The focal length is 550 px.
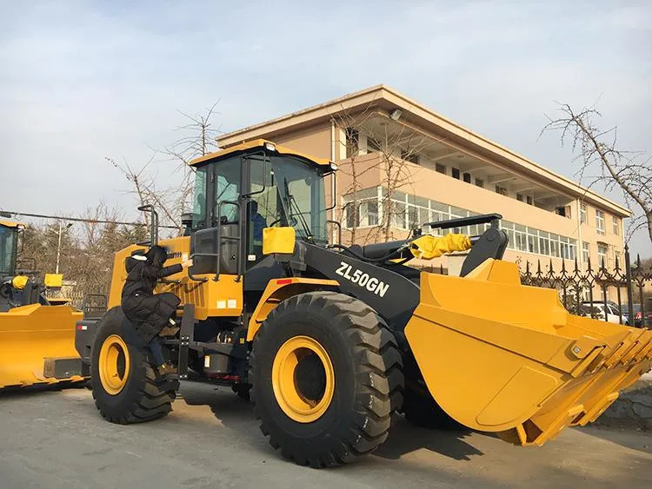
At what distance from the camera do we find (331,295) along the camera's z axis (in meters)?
4.84

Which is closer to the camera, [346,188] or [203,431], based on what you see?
[203,431]

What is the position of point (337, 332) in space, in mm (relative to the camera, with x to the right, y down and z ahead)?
(98, 731, 4543)

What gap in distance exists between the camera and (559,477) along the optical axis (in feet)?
14.8

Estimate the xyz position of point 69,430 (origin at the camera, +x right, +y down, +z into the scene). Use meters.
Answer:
(-2.90, 2.11, 6.19)

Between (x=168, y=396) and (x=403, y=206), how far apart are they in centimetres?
1623

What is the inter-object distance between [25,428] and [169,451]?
219cm

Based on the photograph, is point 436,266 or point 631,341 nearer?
point 631,341

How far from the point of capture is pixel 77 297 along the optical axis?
22.2 metres

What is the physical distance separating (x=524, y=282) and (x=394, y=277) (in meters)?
5.67

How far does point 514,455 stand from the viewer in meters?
5.12

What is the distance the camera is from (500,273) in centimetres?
501

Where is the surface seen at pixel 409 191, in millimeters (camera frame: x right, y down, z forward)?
(3461, -2188, 22516)

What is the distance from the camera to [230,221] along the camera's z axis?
6.45m

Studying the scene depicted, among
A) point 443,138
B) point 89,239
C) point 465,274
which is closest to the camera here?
point 465,274

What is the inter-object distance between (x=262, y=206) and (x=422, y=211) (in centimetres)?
1782

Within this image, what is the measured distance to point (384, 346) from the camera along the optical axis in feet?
14.7

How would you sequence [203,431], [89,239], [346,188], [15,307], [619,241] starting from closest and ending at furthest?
[203,431] → [15,307] → [346,188] → [89,239] → [619,241]

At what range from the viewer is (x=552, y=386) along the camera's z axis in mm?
3631

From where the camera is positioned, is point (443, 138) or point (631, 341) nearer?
point (631, 341)

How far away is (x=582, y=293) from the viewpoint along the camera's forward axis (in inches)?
431

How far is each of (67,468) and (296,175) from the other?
3.90m

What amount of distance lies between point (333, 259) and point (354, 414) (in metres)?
1.76
